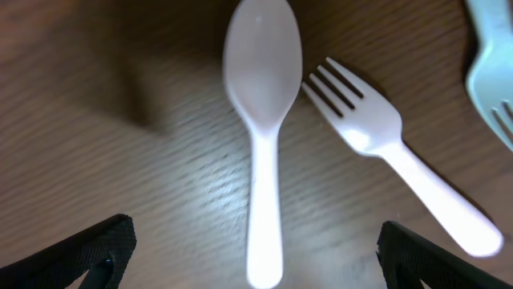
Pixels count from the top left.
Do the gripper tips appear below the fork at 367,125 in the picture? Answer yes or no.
Yes.
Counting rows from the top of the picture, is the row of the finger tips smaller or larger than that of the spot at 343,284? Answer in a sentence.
The row number is smaller for the finger tips.
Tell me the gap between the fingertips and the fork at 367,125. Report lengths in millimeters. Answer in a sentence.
Measured from the fingertips, the fork at 367,125 is 70 mm away.
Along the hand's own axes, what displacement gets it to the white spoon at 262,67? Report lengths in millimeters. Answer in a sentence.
In the tool frame, the offset from the fingertips to the white spoon at 262,67 is 4 mm to the right, 53 mm up and 48 mm forward.
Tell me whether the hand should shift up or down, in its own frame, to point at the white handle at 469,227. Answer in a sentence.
For pointing at the white handle at 469,227, the required vertical shift in the gripper's own frame is down.
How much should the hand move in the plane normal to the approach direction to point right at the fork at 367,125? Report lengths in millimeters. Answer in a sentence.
To center the fork at 367,125 on the tool axis, the gripper moves 51 mm to the right and 30 mm up.
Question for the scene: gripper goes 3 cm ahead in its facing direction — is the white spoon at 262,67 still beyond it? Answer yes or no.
yes
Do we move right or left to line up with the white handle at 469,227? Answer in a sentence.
The lateral correction needed for the white handle at 469,227 is to the right.
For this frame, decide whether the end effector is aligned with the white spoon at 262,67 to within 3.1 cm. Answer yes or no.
no
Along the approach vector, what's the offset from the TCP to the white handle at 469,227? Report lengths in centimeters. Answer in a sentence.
The approach-axis offset between the TCP and the white handle at 469,227 is 4.7 cm.
